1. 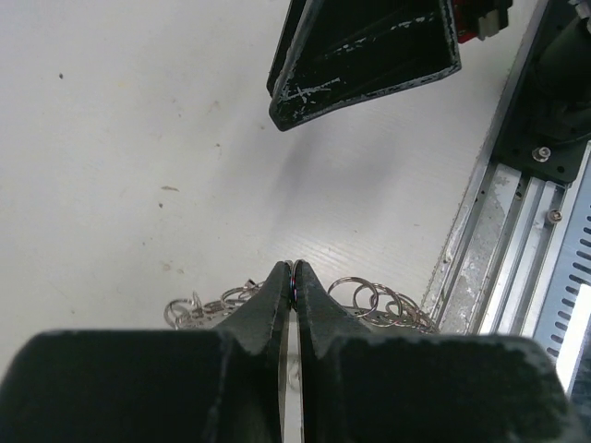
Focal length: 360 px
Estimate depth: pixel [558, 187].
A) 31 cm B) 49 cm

A

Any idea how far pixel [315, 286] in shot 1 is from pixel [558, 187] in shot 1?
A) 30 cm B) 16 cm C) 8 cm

A

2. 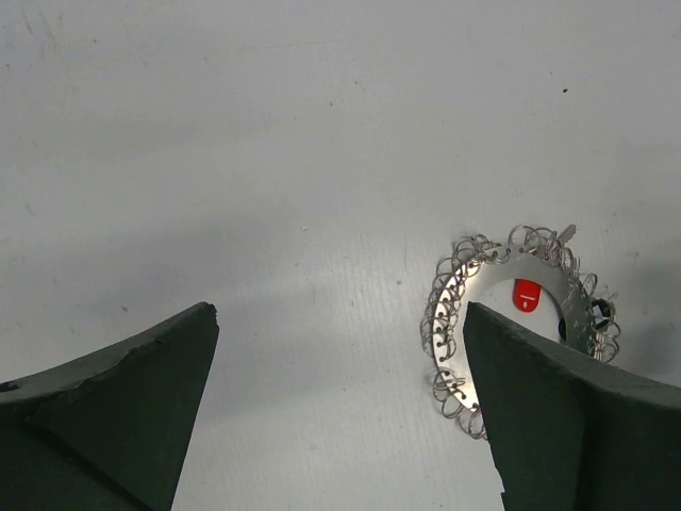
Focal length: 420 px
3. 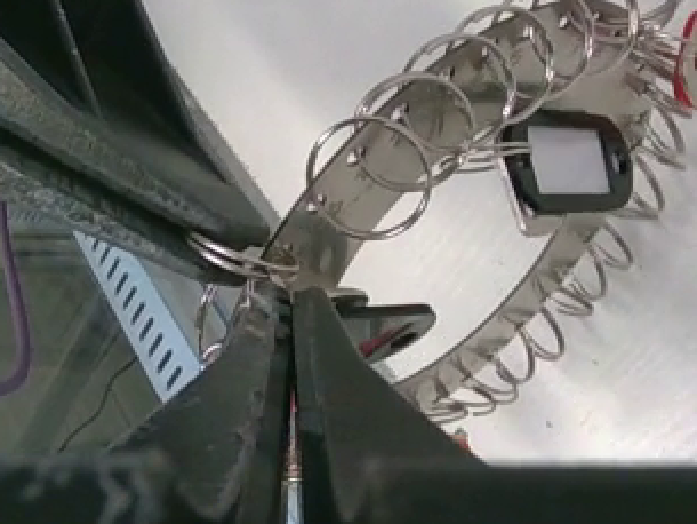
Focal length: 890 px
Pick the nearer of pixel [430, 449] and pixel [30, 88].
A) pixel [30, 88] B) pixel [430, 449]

B

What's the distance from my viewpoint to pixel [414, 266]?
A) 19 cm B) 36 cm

B

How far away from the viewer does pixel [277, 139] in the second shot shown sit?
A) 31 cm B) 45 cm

A

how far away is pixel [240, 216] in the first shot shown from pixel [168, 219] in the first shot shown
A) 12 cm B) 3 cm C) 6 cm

C

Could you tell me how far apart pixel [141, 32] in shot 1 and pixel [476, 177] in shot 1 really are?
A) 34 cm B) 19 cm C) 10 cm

A

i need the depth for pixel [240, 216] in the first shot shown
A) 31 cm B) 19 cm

A

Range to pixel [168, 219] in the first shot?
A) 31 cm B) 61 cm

A

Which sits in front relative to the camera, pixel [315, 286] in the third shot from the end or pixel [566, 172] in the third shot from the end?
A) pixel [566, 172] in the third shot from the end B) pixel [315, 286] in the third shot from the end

B

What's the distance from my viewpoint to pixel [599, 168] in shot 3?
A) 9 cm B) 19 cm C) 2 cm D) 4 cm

B

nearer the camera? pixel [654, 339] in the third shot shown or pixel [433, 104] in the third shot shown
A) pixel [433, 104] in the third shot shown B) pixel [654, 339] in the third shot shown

A

